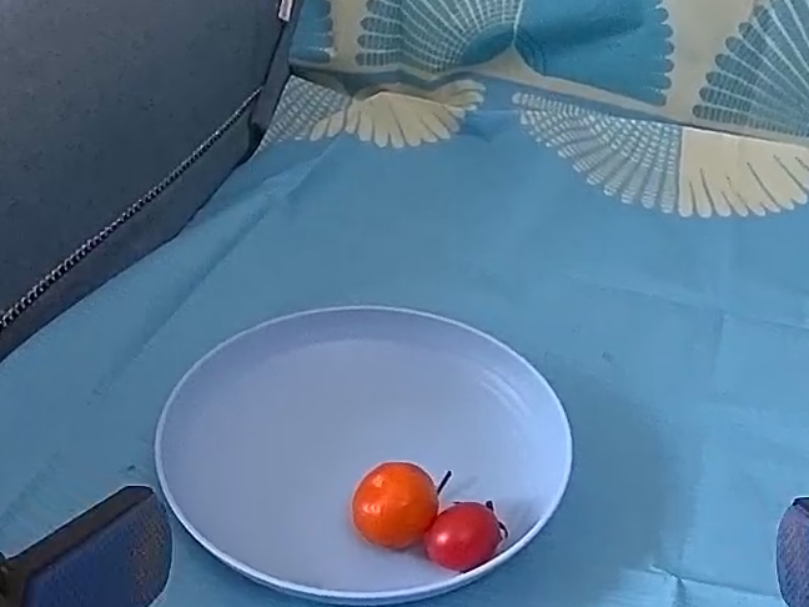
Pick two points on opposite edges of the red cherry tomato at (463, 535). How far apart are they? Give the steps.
Physical size ≈ 3.4 cm
Edge pixels: (425, 555), (497, 519)
Size in pixels = sqrt((497 - 425)^2 + (555 - 519)^2) = 80 px
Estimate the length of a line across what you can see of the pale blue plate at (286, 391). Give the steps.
Physical size ≈ 19.5 cm
Edge pixels: (154, 456), (572, 456)
Size in pixels = 572 - 154 = 418 px
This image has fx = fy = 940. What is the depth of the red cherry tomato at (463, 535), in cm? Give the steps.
Distance from the camera = focal length * physical size / size in pixels = 940 * 3.4 / 80 = 40.0 cm
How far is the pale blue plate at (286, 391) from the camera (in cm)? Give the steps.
Distance from the camera = focal length * physical size / size in pixels = 940 * 19.5 / 418 = 43.9 cm
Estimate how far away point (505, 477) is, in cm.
43.8
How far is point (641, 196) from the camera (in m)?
0.672
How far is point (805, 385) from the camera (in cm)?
51.1
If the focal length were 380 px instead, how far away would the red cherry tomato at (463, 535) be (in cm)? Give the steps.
Distance from the camera = focal length * physical size / size in pixels = 380 * 3.4 / 80 = 16.1 cm
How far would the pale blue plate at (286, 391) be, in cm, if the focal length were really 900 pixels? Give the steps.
Distance from the camera = focal length * physical size / size in pixels = 900 * 19.5 / 418 = 42.0 cm
